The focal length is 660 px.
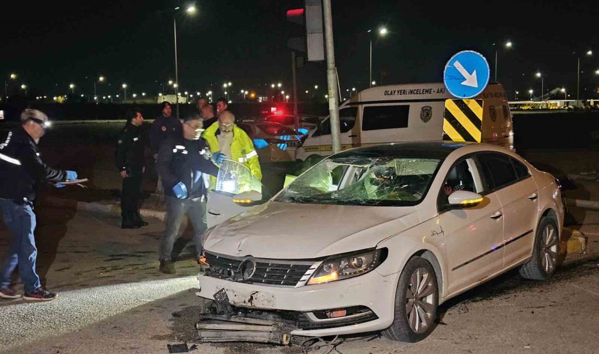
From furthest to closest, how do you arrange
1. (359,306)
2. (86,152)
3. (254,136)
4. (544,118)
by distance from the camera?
(544,118) → (86,152) → (254,136) → (359,306)

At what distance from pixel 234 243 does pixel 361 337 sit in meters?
1.24

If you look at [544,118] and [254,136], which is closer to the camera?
[254,136]

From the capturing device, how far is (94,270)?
7.87 meters

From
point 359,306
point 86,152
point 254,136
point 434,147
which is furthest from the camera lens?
point 86,152

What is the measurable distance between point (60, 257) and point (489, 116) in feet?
33.7

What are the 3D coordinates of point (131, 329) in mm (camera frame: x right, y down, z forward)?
(-1417, 1284, 5551)

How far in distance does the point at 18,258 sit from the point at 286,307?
3192 millimetres

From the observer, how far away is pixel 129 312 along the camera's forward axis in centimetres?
602

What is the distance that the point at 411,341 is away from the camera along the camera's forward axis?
5.00m

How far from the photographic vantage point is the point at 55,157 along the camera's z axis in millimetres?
25234

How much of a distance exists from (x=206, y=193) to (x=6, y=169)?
7.86 ft

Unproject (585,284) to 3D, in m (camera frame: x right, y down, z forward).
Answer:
(2.93, 1.10, 6.75)

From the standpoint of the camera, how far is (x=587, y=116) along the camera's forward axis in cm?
5616

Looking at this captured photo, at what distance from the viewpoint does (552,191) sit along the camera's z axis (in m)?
7.14

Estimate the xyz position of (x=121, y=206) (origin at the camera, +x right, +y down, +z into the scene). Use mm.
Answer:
(-2905, 476, 10750)

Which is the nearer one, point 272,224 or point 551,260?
point 272,224

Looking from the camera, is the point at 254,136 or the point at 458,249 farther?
the point at 254,136

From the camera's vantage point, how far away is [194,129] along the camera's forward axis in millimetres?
7719

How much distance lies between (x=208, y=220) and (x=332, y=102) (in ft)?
8.83

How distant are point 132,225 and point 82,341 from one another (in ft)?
18.4

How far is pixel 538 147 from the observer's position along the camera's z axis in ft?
93.7

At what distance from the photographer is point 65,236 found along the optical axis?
33.3 ft
